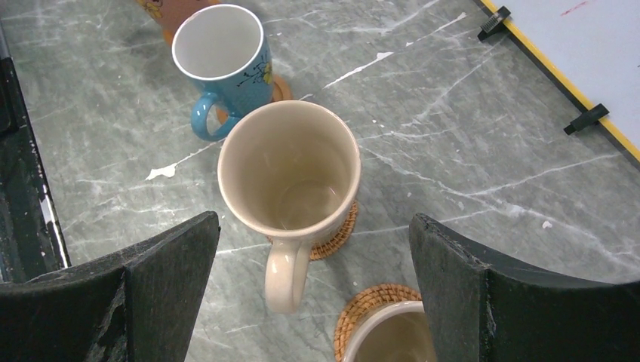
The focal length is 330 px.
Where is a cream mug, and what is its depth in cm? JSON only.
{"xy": [290, 166], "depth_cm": 29.1}
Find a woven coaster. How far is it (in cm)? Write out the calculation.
Position in the image: (323, 250)
Edges: (316, 260), (357, 213)
Size in pixels = √((357 − 316)² + (260 − 213)²) = 62 px
Actual size ≈ 6.4 cm
Depth = focal length × actual size ÷ size in pixels = 330 × 6.4 ÷ 62 = 34.1 cm
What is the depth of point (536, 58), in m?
0.393
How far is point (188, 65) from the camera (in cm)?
29.2
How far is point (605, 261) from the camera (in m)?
0.318
